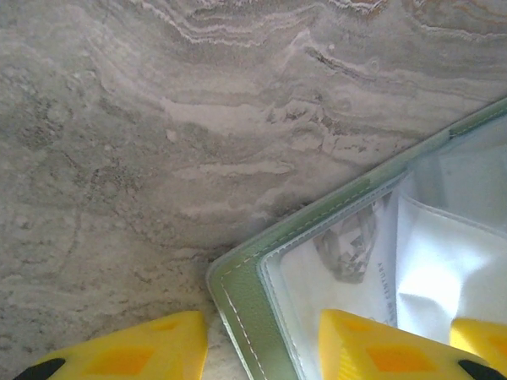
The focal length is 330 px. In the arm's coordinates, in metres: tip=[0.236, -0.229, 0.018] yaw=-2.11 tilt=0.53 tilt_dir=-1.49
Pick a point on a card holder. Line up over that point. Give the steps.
Card holder: pixel (235, 308)
Where the gripper would land: (254, 322)
Error right in the image ≈ -0.005 m
Error up in the image ≈ 0.005 m
Image right, in the arm's axes = (cos(yaw), sin(yaw)) = (cos(-2.11), sin(-2.11)) = (-0.513, -0.858)
Image up, in the arm's axes = (-sin(yaw), cos(yaw)) = (0.858, -0.513)
Move = error right · image right + error up · image up = -0.005 · (-0.513, -0.858) + 0.005 · (0.858, -0.513) = (0.007, 0.002) m
Target = tip + move = (0.236, -0.229) + (0.007, 0.002) = (0.243, -0.227) m
Length of the move = √(0.007² + 0.002²) = 0.007 m
Lined up to begin with (within 0.02 m)? 0.007 < 0.02, so yes
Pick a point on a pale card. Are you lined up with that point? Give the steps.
Pale card: pixel (352, 245)
Where the gripper would land: (254, 322)
Error right in the image ≈ 0.033 m
Error up in the image ≈ 0.020 m
Image right, in the arm's axes = (cos(yaw), sin(yaw)) = (cos(-2.11), sin(-2.11)) = (-0.513, -0.858)
Image up, in the arm's axes = (-sin(yaw), cos(yaw)) = (0.858, -0.513)
Move = error right · image right + error up · image up = 0.033 · (-0.513, -0.858) + 0.020 · (0.858, -0.513) = (0.000, -0.039) m
Target = tip + move = (0.236, -0.229) + (0.000, -0.039) = (0.236, -0.268) m
Length of the move = √(0.000² + (-0.039)²) = 0.039 m
Lined up (within 0.02 m)? 0.039 ≥ 0.02, so no
